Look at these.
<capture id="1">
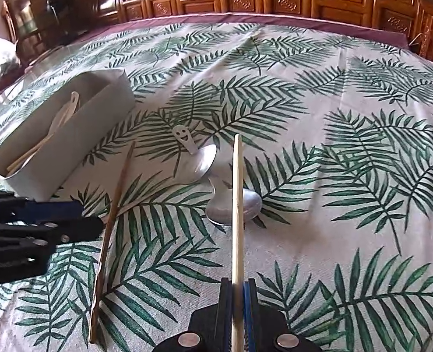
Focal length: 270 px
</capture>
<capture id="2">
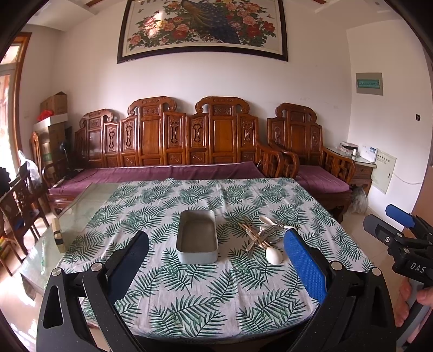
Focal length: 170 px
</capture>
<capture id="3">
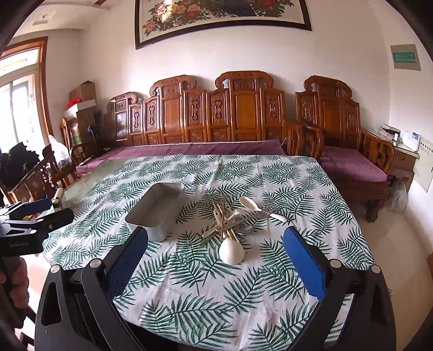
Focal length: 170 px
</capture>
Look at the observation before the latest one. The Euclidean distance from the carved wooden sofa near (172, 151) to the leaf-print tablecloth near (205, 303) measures 55 inches.
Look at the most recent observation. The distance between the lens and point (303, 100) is 47 inches.
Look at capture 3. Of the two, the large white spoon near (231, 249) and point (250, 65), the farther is point (250, 65).
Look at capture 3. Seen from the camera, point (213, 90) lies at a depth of 55 inches.
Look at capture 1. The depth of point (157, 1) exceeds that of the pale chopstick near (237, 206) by 45 inches.
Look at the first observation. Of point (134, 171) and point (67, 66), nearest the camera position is point (134, 171).
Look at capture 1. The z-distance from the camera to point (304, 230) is 8 inches.
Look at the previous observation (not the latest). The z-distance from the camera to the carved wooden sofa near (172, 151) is 60 inches.
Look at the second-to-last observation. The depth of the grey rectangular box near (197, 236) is 22 inches.
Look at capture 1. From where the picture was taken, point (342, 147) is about 10 inches away.
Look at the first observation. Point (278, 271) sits 7 inches from the camera.
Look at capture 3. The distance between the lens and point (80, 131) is 58 inches.
